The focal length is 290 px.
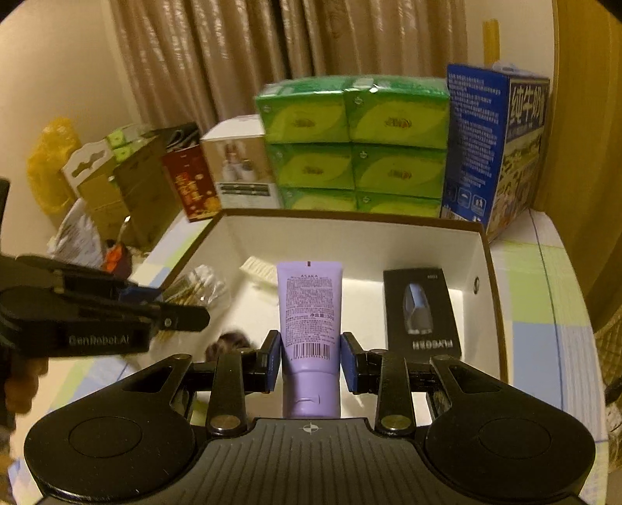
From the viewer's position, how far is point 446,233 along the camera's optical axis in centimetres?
31.8

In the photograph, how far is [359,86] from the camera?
32.2cm

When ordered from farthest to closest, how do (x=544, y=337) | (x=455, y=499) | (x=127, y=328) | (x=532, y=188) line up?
(x=532, y=188) → (x=544, y=337) → (x=127, y=328) → (x=455, y=499)

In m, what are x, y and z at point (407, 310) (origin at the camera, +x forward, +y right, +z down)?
(0.320, 0.115, 0.046)

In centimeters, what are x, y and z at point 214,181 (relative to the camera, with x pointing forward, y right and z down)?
(52.3, -17.9, -17.2)

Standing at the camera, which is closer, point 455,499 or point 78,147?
point 455,499

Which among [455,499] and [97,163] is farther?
[97,163]

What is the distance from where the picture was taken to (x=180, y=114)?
1.46m

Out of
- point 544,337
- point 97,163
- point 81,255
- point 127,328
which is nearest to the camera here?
point 127,328

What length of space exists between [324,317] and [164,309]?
7.9 cm

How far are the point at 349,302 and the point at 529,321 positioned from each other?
26.7 cm

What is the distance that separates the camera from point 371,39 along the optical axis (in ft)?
2.86

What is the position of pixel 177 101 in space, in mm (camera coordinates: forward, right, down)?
(1399, -781, -1006)

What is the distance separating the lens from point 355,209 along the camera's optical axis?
46.8 cm

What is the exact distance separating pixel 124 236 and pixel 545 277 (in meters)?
1.36

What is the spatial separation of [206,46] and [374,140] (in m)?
1.32

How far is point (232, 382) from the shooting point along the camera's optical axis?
74 millimetres

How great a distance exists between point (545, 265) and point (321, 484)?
1.716 feet

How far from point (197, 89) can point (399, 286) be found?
1495mm

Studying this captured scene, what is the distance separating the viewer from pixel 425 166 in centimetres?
37.1

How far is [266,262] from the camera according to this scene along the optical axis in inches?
17.68

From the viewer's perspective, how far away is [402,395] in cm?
6.7
